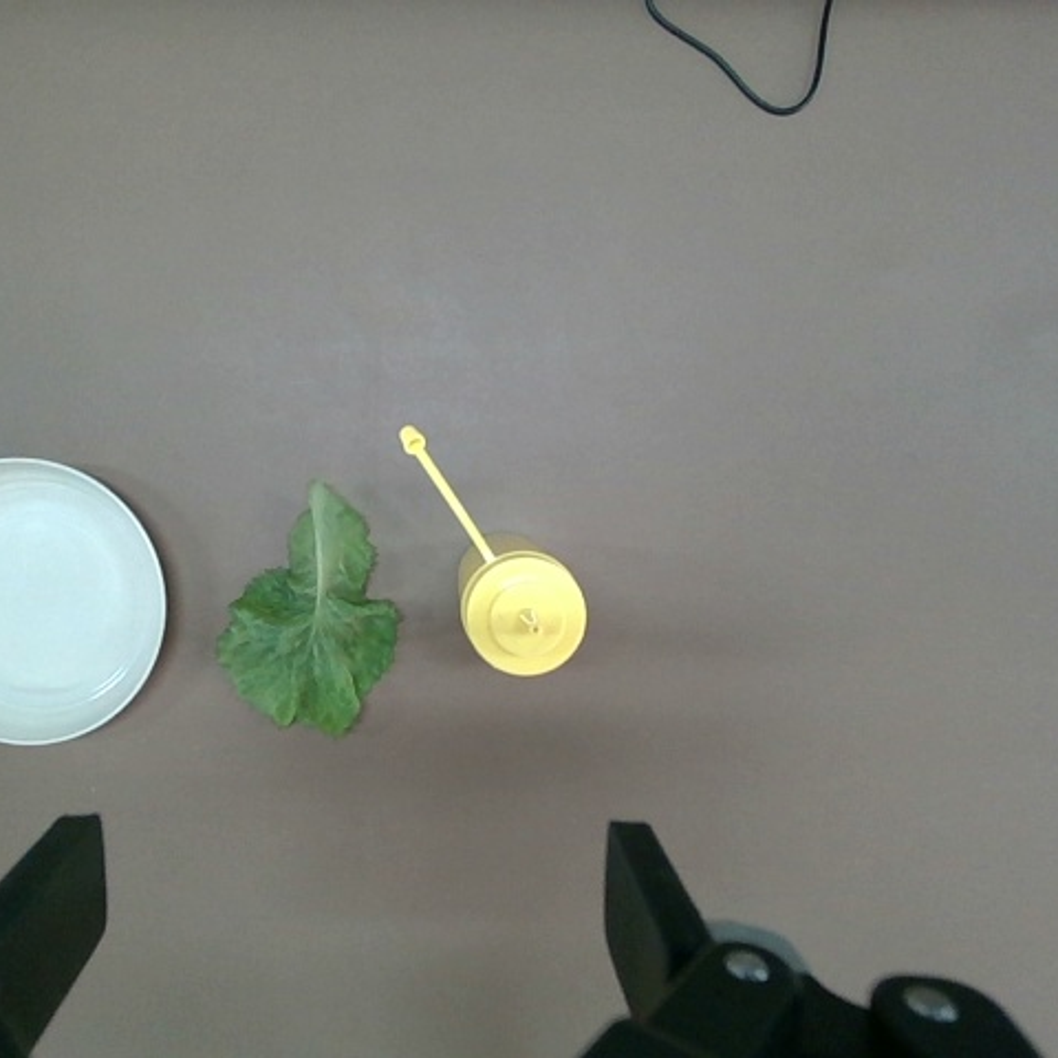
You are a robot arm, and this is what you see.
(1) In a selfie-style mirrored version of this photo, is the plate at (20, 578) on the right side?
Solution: yes
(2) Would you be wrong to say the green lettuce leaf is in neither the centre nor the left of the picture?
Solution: yes
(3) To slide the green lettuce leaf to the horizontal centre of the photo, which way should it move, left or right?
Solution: right
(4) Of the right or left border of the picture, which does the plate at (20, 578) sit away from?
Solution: right
